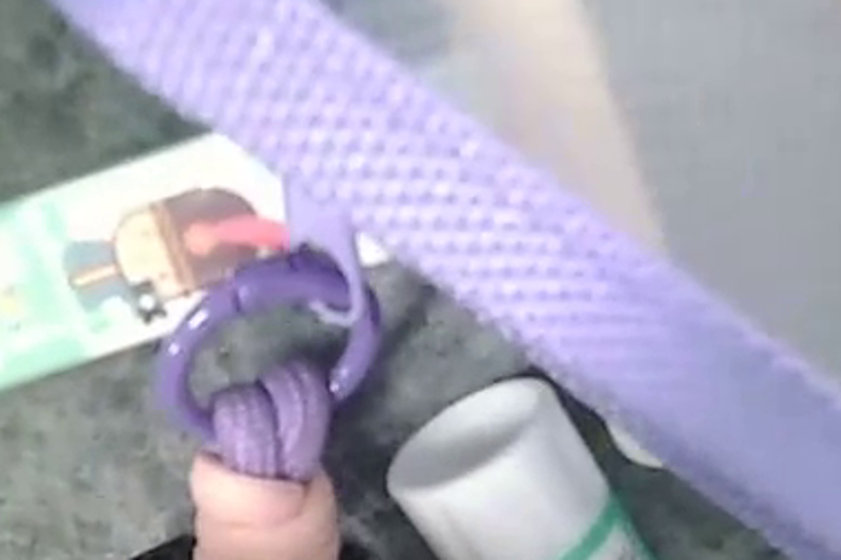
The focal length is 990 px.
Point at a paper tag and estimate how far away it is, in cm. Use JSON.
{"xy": [14, 293], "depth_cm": 9.3}
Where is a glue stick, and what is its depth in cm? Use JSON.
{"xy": [501, 485], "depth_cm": 9.7}
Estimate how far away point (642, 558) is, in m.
0.104
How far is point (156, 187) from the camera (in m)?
0.090
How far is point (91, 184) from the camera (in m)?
0.090
